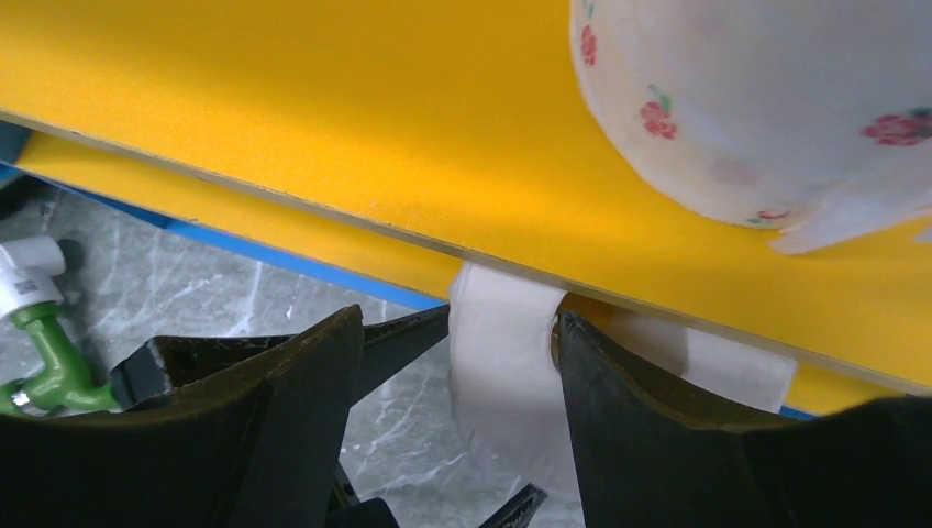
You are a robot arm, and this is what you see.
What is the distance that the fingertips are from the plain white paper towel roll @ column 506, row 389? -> 0.034m
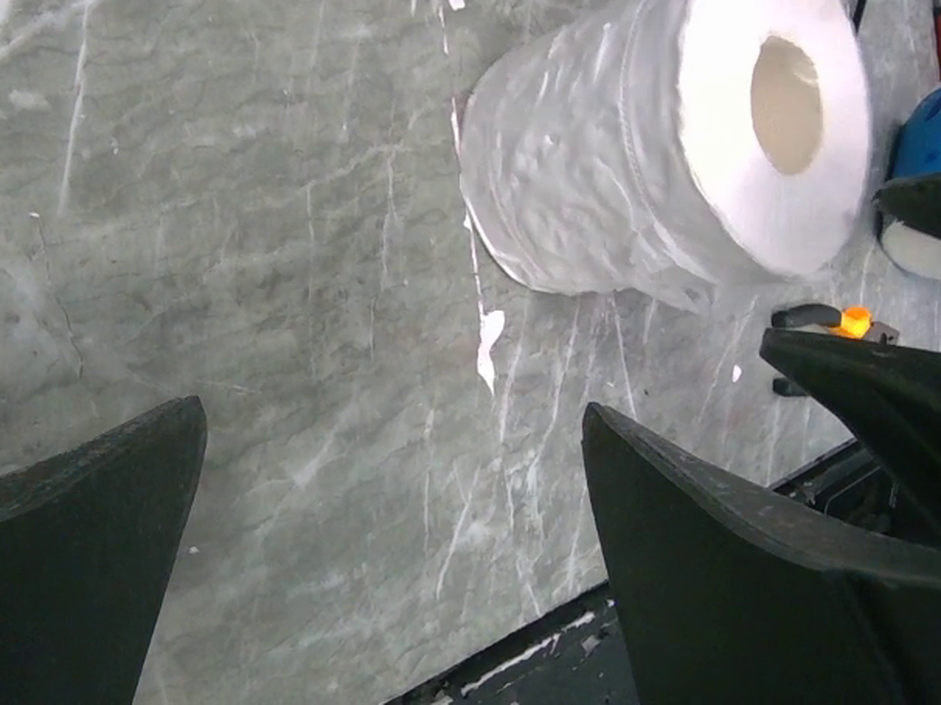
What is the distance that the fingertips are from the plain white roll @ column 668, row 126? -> 0.108m
